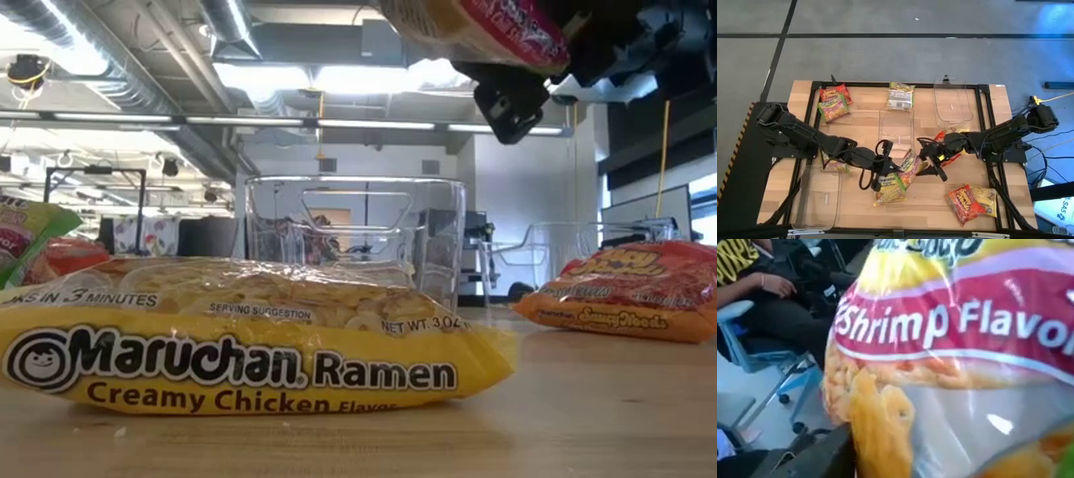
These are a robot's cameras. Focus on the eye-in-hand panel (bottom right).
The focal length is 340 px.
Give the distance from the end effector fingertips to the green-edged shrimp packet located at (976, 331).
0.047 m.
